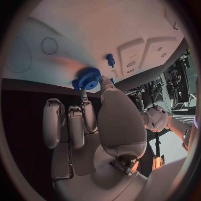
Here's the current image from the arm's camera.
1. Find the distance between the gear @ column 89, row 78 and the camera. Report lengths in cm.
~12.2 centimeters
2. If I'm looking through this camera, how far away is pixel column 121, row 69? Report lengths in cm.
~14.8 centimeters
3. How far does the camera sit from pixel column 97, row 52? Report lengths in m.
~0.084 meters
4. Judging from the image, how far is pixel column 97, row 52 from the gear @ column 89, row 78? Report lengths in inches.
~1.9 inches
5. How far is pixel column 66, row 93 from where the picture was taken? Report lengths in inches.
~8.7 inches
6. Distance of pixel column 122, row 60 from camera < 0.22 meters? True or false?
true
